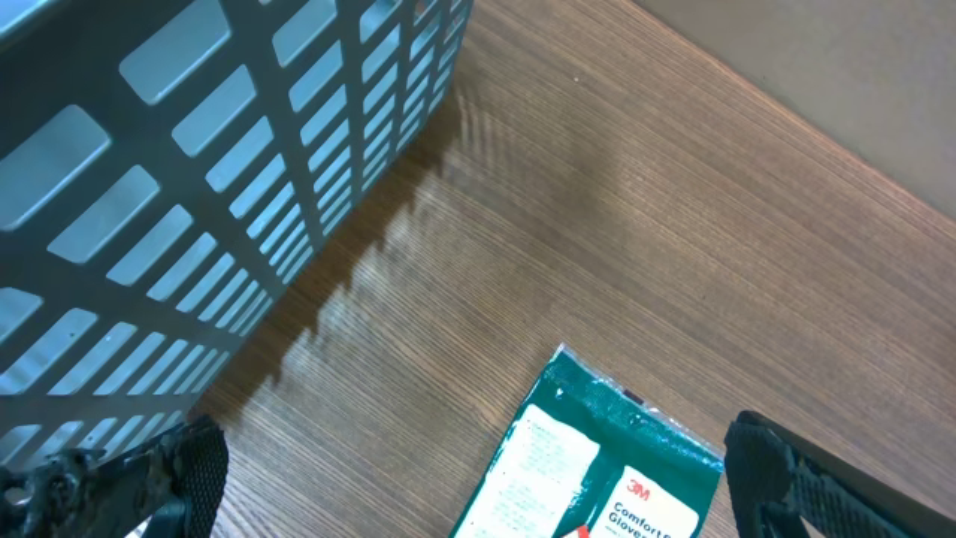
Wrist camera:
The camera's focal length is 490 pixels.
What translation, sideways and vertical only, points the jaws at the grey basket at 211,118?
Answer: Left: 0.071 m and up: 0.052 m
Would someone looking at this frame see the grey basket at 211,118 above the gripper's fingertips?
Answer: Yes
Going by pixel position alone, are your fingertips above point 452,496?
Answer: Yes
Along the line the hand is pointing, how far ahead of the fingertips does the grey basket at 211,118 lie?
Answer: 0.061 m
